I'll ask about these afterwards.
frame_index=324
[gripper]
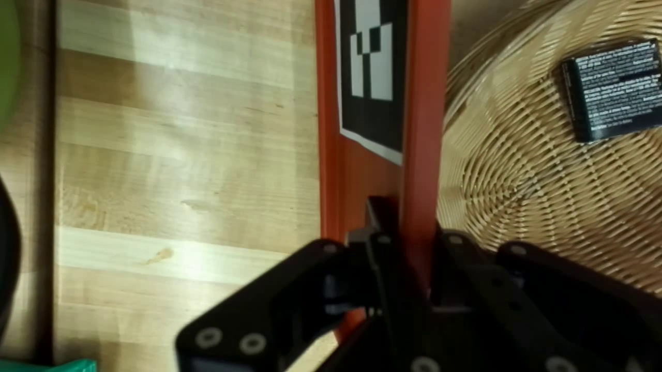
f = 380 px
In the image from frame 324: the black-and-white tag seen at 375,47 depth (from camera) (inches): 5.4
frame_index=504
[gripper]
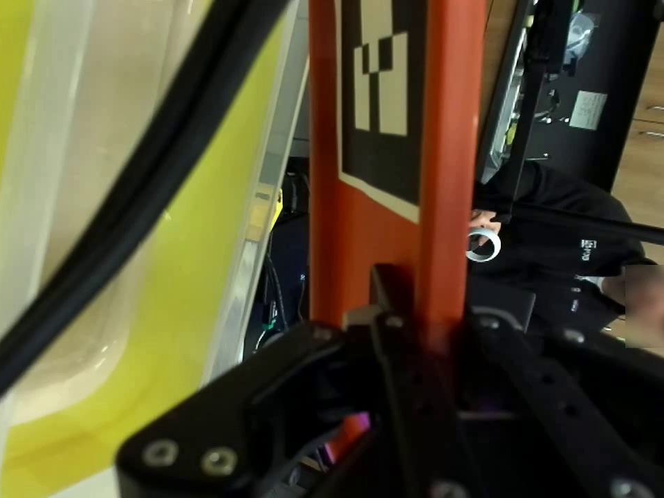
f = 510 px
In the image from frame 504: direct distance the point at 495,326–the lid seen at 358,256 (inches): 3.0
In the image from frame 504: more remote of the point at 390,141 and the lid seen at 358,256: lid seen at 358,256
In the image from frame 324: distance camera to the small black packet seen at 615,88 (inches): 8.0
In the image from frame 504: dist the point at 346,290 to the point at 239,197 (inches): 2.6
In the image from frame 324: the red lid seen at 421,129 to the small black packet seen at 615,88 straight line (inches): 6.3
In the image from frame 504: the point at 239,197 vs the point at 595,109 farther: point at 595,109
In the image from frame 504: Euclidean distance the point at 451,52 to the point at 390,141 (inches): 1.5
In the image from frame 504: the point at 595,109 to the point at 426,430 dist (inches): 114.4
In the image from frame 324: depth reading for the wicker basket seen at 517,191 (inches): 9.1
